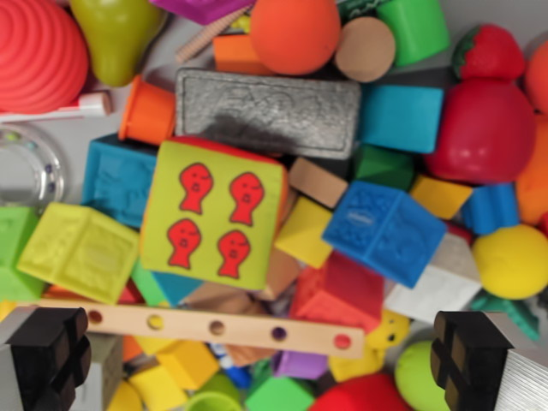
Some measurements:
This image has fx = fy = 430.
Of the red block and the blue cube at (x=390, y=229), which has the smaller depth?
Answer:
The blue cube
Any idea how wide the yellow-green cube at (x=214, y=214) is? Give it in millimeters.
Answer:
76 mm
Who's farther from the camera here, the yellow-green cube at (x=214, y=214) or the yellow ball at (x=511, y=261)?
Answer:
The yellow ball
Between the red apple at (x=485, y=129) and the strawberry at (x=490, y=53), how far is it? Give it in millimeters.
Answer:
59 mm
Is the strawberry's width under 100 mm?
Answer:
Yes
